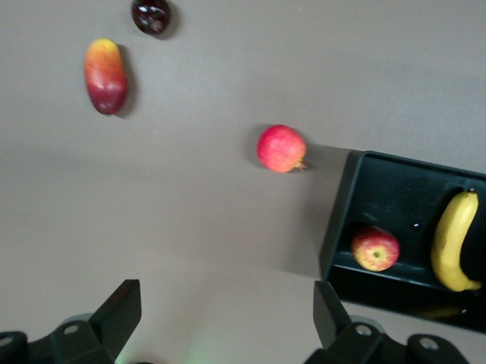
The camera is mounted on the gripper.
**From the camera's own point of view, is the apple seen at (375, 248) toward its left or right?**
right

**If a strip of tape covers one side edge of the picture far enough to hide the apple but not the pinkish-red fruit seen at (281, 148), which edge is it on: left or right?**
right

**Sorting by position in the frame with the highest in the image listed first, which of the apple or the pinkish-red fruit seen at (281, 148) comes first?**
the pinkish-red fruit

